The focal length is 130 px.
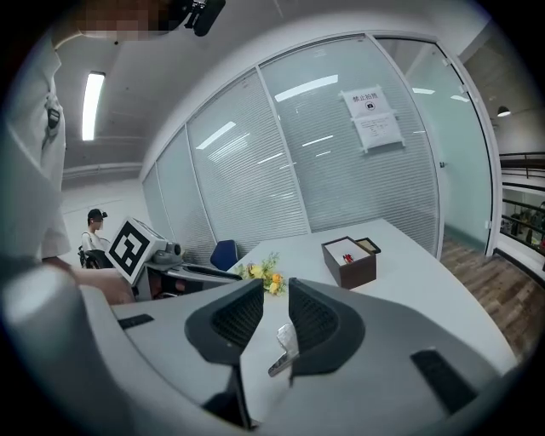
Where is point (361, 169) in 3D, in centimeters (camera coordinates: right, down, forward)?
(61.3, -33.7, 77.4)

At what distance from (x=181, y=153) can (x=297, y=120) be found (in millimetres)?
1520

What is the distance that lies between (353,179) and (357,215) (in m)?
0.27

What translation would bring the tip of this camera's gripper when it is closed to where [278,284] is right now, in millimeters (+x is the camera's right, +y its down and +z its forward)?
(20, 192, 325)

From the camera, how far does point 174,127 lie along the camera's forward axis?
1.39 metres

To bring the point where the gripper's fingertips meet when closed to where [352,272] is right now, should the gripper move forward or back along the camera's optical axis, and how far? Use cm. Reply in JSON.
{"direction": "forward", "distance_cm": 23.1}

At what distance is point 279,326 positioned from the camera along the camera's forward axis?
298 mm

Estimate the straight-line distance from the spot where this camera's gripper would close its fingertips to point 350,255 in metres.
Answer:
0.52

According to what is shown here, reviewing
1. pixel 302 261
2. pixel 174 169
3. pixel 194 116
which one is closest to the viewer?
pixel 302 261

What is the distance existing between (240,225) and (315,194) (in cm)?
76.5

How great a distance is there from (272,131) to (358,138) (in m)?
0.66

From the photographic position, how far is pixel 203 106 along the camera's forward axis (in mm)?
1116

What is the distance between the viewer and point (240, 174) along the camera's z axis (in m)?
1.13

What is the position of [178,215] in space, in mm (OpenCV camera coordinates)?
(-1457, -16, 1690)

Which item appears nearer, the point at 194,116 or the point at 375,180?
the point at 375,180

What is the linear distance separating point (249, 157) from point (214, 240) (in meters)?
1.04

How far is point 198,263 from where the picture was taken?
1744 mm

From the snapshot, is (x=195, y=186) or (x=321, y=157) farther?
(x=195, y=186)

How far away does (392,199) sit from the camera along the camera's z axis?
72.8 centimetres

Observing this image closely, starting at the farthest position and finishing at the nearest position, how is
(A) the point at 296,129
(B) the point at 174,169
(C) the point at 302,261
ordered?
(B) the point at 174,169, (A) the point at 296,129, (C) the point at 302,261

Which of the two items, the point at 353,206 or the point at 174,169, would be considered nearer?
the point at 353,206

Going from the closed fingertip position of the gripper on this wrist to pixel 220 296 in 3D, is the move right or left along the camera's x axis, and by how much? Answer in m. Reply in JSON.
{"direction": "left", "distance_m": 0.025}

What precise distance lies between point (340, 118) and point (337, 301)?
1.11m

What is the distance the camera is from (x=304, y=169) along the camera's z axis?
92.4 cm

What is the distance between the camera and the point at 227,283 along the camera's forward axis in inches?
6.18

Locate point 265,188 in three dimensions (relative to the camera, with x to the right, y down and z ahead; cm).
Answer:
(-7.7, -24.0, 106.9)

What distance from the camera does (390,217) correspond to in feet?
2.49
